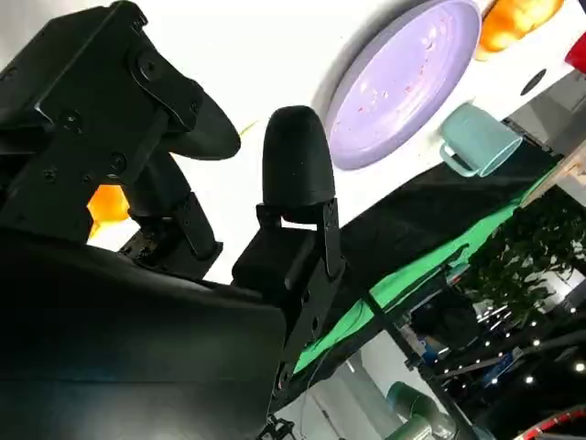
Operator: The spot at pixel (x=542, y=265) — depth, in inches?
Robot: It's about 141.4 in away.
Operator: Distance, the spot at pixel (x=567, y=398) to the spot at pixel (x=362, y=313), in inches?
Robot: ~215.0 in
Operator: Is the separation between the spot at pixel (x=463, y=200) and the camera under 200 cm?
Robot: Yes
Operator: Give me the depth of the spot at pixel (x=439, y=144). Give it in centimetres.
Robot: Somewhere near 60.9 cm.
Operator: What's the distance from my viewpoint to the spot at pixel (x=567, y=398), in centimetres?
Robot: Somewhere near 463.0 cm.
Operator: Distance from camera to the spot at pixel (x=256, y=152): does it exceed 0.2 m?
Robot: Yes
